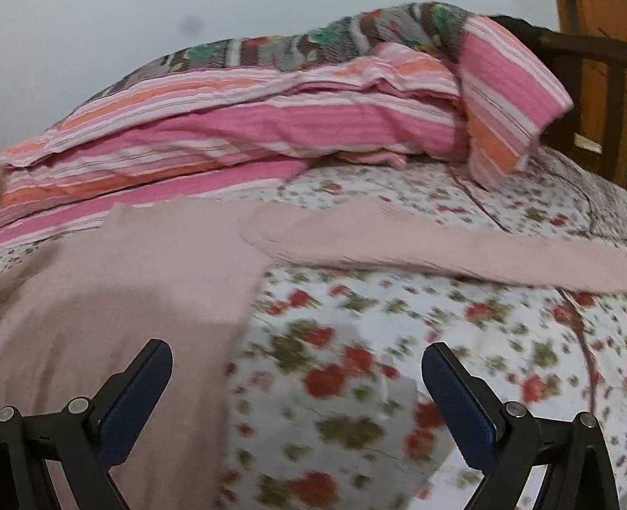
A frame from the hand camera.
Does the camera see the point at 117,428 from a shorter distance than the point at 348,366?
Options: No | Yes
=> Yes
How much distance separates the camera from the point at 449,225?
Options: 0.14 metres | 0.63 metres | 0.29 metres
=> 0.29 metres
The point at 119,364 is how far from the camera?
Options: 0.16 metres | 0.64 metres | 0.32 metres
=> 0.16 metres
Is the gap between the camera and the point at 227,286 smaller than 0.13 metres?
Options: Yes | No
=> No
